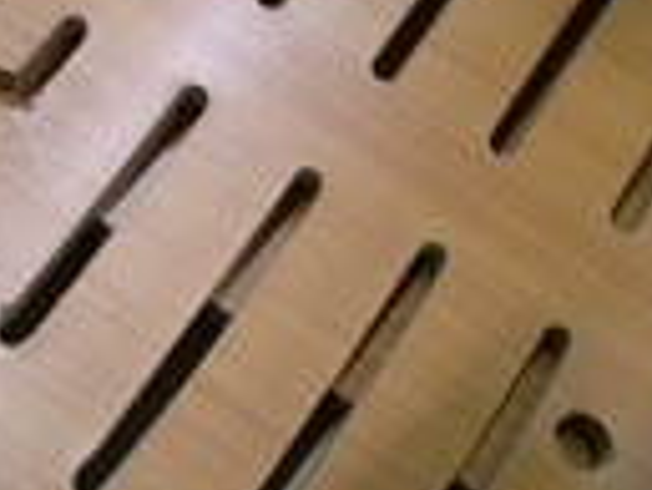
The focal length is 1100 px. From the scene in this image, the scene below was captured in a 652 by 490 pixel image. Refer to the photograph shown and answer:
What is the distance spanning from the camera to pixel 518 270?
4.29 inches

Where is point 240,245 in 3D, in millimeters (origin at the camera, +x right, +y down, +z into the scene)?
(-8, 0, 103)

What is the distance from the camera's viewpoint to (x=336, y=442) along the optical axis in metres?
0.10

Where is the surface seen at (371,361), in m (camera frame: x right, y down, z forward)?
(0.004, 0.011, 0.104)

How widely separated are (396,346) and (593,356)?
0.062 feet

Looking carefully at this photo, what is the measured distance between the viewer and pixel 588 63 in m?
0.12

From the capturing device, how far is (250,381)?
9.9 centimetres

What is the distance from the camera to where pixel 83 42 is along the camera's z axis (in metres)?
0.11

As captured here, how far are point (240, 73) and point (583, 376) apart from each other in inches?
1.73

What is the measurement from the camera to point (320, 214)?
10.7cm

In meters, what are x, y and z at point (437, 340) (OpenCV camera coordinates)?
(0.010, 0.009, 0.104)

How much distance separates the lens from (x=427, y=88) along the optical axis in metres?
0.12

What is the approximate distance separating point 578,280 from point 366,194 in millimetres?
22

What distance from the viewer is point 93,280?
99 mm

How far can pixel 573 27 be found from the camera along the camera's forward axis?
12.5 centimetres
